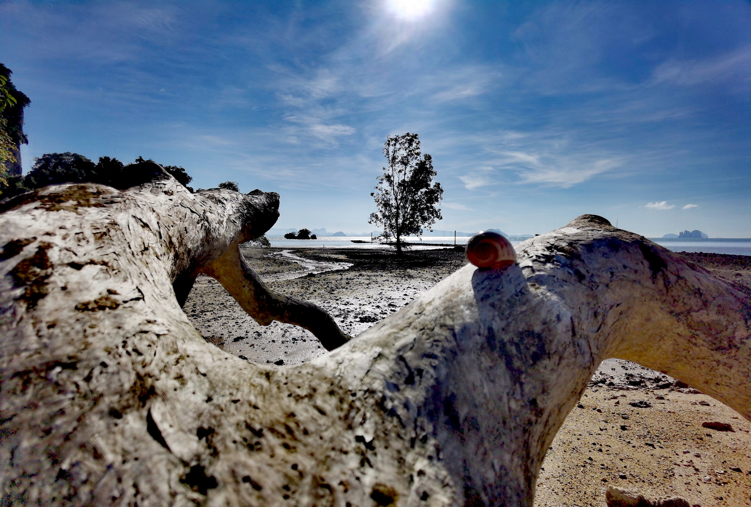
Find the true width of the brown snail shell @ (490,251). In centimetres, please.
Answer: 2.4 centimetres
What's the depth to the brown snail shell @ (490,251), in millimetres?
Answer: 179 millimetres
